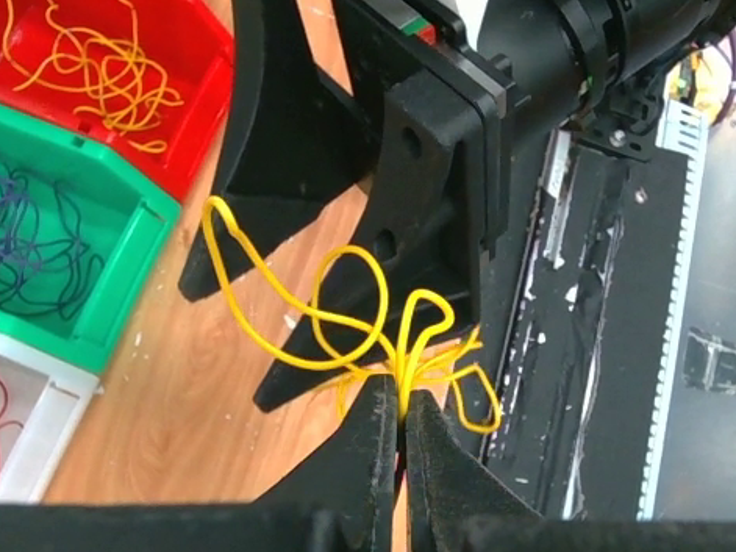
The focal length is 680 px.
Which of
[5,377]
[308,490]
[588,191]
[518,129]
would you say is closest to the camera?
[308,490]

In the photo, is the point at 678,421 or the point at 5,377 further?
the point at 678,421

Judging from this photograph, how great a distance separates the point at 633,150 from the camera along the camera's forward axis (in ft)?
1.80

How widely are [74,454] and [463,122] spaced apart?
37.2 cm

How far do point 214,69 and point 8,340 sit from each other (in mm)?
221

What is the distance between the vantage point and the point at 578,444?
0.47 metres

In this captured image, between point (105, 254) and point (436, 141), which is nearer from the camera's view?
point (436, 141)

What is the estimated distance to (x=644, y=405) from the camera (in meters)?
0.49

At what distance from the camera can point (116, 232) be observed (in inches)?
18.39

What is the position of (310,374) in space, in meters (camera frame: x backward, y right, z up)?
(-0.214, -0.018, -0.031)

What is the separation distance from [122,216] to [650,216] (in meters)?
0.40

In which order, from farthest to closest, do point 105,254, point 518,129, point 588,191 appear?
point 588,191
point 105,254
point 518,129

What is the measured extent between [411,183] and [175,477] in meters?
0.33

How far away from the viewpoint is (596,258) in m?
0.52

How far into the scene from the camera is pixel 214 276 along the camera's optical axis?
248 millimetres

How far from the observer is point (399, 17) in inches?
6.63

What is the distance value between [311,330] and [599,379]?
34.6 centimetres

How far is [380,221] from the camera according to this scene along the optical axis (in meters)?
0.18

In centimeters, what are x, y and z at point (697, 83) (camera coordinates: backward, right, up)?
(-58.4, 29.0, 16.8)

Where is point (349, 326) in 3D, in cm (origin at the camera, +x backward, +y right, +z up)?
(-20.6, -0.5, -1.5)

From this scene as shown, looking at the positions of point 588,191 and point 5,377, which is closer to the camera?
point 5,377

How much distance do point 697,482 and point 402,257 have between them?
0.41m

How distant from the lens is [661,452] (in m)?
0.48
